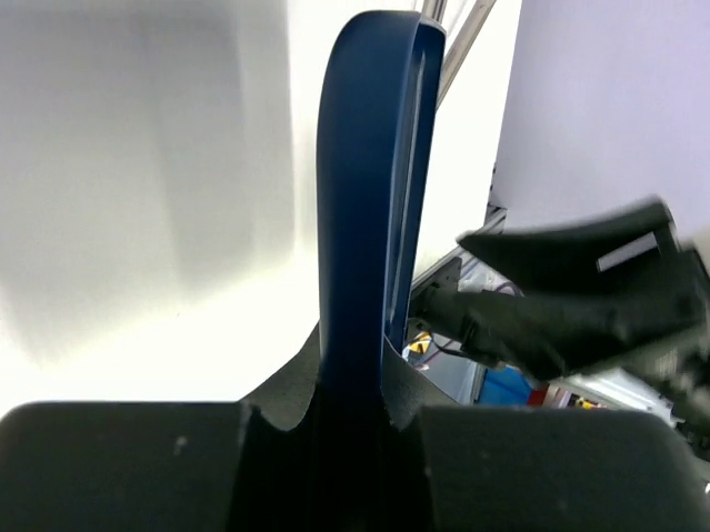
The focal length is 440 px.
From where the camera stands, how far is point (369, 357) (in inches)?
3.14

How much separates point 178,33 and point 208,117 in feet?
0.139

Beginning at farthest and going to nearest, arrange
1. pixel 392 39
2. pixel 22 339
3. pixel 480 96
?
pixel 480 96 → pixel 22 339 → pixel 392 39

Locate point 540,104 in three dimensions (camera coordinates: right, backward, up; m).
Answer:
(0.296, -0.693, 0.257)

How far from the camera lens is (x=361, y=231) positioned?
0.069 m

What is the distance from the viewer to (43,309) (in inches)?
7.79

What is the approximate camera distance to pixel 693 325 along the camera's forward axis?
0.209 metres

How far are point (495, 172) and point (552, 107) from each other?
0.139 meters

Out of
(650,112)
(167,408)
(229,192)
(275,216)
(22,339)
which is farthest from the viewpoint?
(650,112)

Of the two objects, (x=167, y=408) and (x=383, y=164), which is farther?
(x=383, y=164)

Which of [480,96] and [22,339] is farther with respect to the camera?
[480,96]

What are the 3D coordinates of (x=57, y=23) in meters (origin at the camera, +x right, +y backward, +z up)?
(-0.118, -0.171, 0.096)

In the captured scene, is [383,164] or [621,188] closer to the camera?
[383,164]

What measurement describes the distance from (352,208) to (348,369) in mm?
31

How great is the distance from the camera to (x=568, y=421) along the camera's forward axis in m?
0.033

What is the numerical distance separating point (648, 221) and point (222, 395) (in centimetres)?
30.3

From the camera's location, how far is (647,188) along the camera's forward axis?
0.648m

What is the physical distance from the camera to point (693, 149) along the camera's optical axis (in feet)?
1.965

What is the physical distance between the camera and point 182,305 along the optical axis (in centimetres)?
26.2

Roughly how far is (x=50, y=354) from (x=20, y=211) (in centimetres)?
7.1

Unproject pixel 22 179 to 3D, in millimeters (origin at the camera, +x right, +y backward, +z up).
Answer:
(-136, -177, 35)

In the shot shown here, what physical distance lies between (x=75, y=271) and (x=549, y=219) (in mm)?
725

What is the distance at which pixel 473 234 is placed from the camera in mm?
290
